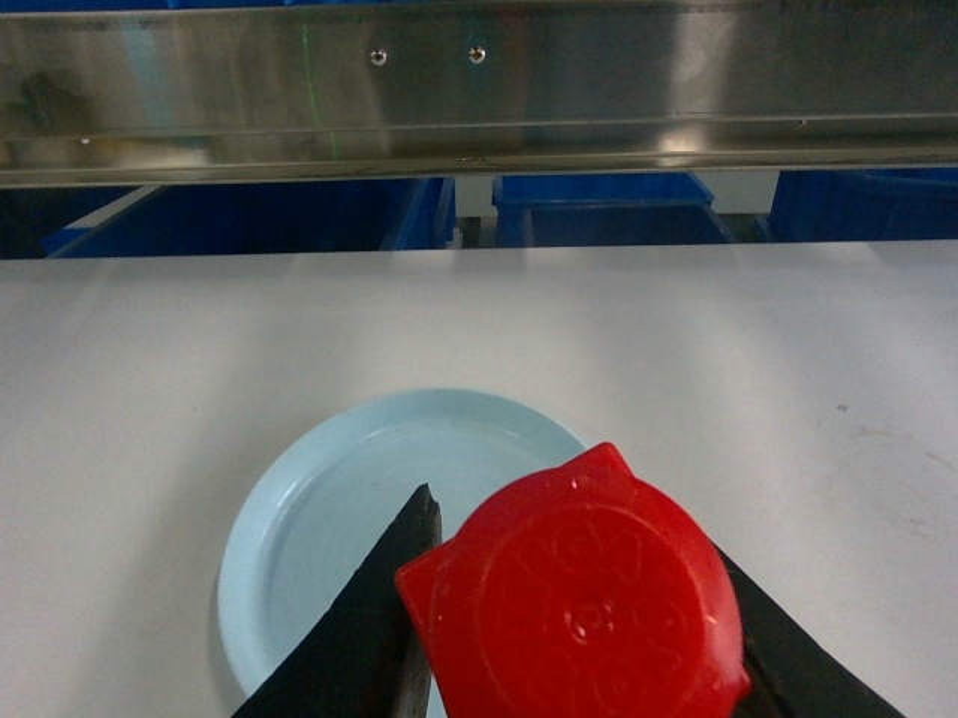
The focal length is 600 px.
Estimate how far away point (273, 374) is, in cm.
37.8
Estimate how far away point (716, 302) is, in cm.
42.4
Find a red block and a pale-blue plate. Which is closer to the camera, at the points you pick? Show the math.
Red block: at (575, 597), depth ≈ 6.3 cm
Pale-blue plate: at (321, 524), depth ≈ 29.1 cm
Comparison: 6.3 < 29.1
Closer: red block
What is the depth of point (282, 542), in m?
0.284
